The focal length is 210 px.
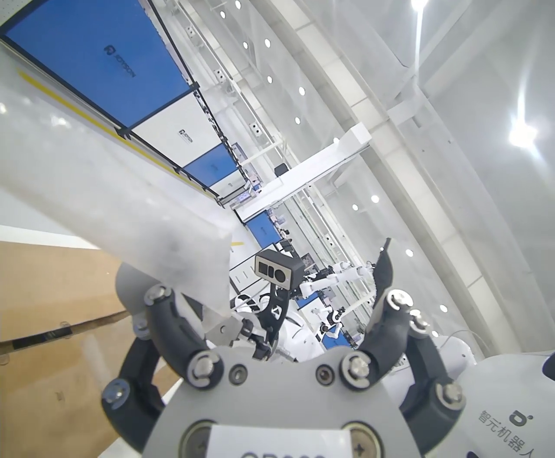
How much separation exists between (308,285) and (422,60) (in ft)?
18.734

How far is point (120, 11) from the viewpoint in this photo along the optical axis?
144.4 cm

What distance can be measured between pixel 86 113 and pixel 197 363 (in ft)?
9.589

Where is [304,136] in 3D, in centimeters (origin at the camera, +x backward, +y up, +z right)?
(-758.5, 340.0, 78.4)

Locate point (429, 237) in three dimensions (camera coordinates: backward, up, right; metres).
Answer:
(-6.290, -0.275, 4.512)

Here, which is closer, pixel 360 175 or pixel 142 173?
pixel 142 173

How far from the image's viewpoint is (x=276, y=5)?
5.788 m

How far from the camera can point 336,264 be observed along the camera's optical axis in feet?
7.833

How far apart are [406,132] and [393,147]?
0.527 metres

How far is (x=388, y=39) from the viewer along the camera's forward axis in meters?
4.640

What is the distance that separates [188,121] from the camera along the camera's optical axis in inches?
112.39

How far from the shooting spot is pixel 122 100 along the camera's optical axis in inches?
82.27

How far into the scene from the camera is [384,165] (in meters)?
6.495

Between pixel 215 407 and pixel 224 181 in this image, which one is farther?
pixel 224 181

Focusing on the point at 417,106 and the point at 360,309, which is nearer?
the point at 417,106

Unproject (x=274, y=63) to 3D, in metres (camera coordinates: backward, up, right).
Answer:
(-6.607, 5.462, -0.283)

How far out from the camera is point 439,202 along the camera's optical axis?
19.471ft

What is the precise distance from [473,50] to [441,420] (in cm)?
572.9

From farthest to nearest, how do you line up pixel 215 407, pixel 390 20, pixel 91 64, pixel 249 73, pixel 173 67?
pixel 249 73 → pixel 390 20 → pixel 173 67 → pixel 91 64 → pixel 215 407

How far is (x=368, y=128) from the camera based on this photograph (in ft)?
20.194

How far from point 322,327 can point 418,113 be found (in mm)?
6064

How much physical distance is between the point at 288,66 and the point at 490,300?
9.503 meters

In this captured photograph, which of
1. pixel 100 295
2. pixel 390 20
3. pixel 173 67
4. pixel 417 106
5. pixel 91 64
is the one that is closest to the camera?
pixel 100 295
